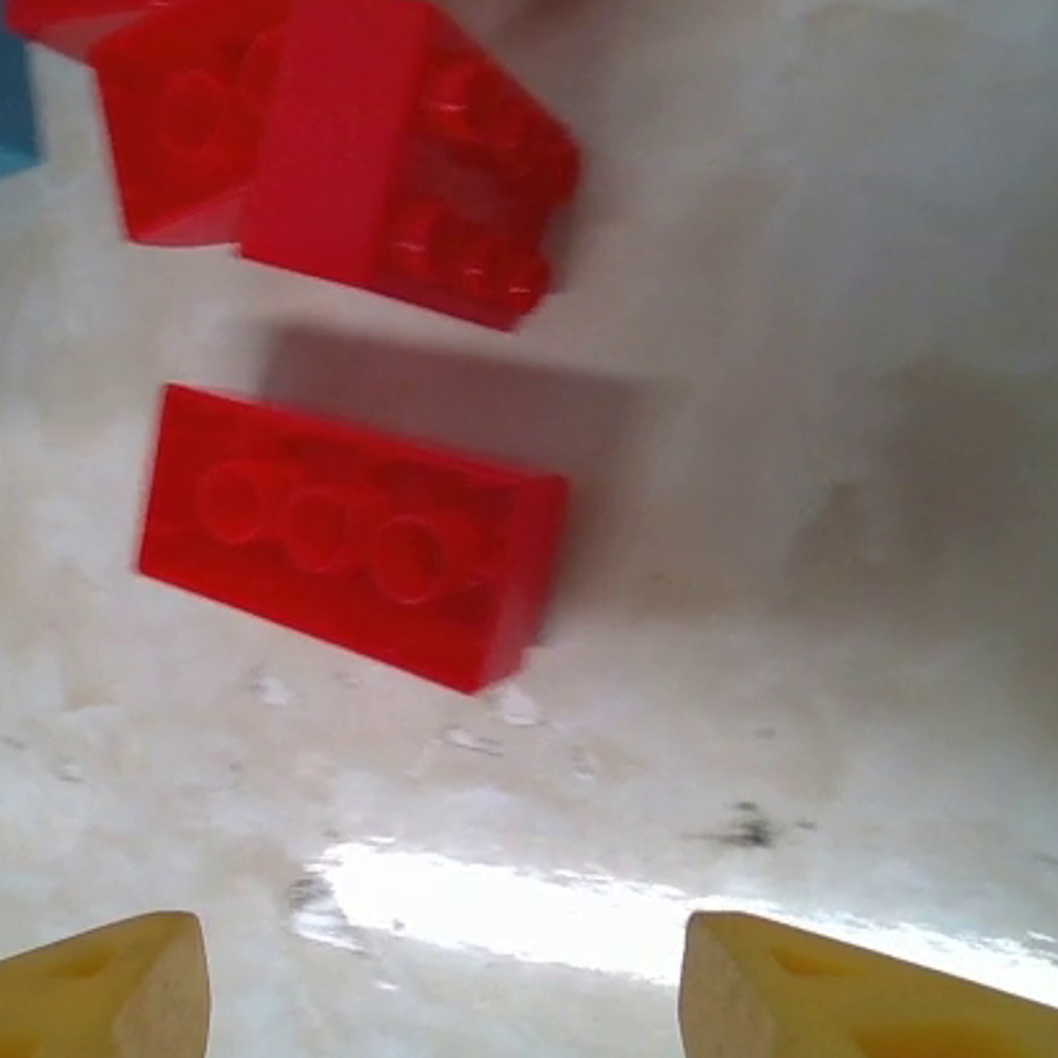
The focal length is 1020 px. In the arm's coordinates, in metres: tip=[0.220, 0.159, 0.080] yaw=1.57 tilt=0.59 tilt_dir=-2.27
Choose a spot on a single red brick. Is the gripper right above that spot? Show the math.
Single red brick: pixel (355, 534)
Spot straight below the gripper: (650, 771)
Offset right in the picture: about -0.038 m
Offset up in the picture: about 0.037 m
Picture right, in the arm's axes = (cos(yaw), sin(yaw)) = (cos(1.57), sin(1.57)) = (0.001, 1.000)
Picture up, in the arm's axes = (-sin(yaw), cos(yaw)) = (-1.000, 0.001)
Move = offset right * picture right + offset up * picture up = -0.038 * (0.001, 1.000) + 0.037 * (-1.000, 0.001) = (-0.037, -0.038) m
New position = tip + move = (0.220, 0.159) + (-0.037, -0.038) = (0.183, 0.121) m
Length of the move = sqrt((-0.037)^2 + (-0.038)^2) = 0.053 m
Lined up (within 0.02 m)? 0.053 >= 0.02, so no
